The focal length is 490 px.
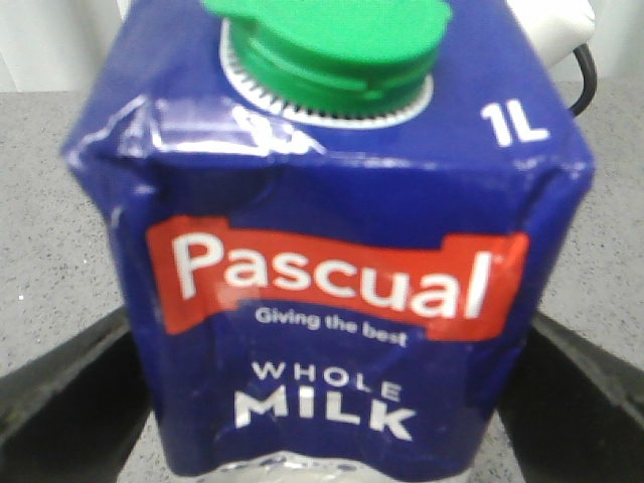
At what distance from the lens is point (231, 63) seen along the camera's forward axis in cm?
7.0

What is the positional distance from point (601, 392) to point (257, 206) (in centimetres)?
5.8

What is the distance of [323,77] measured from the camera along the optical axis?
63mm

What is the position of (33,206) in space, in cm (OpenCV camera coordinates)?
(-20.8, -1.1, 36.0)

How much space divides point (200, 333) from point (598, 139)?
45.4 cm

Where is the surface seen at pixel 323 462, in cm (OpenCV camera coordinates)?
(0.0, 5.3, 11.0)

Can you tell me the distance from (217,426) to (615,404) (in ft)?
0.230

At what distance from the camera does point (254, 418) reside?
3.95 inches

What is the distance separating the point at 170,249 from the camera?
72mm

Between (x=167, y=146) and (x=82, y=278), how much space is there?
0.918 ft

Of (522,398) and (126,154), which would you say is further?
(522,398)

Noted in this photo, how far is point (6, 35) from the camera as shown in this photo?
464 millimetres

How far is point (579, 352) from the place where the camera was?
87 mm

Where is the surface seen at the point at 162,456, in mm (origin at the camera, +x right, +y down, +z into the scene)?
(-73, 107, 227)

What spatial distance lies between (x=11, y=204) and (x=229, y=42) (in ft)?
1.183

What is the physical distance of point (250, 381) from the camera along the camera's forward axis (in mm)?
94

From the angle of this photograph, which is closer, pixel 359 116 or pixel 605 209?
pixel 359 116

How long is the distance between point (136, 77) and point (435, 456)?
9.2 cm

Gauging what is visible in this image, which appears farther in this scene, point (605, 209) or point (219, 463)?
point (605, 209)

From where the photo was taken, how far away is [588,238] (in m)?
0.342

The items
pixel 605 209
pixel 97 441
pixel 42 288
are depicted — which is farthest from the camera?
pixel 605 209

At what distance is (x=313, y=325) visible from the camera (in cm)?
8.4

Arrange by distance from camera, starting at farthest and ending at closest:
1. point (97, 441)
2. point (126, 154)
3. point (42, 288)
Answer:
point (42, 288) > point (97, 441) > point (126, 154)
